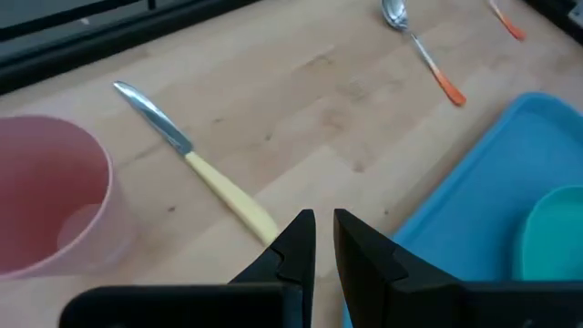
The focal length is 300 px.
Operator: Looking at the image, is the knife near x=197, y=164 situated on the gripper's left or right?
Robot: left
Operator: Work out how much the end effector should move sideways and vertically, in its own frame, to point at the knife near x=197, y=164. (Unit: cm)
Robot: left by 9.8cm and down by 3.3cm
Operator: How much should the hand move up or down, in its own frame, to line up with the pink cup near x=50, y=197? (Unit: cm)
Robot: down by 3.3cm
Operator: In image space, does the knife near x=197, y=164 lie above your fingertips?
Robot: yes
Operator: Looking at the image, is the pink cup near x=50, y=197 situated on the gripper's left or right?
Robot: left
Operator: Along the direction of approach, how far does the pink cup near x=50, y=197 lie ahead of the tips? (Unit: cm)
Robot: 8.4cm
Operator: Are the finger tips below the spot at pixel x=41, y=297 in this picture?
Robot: no
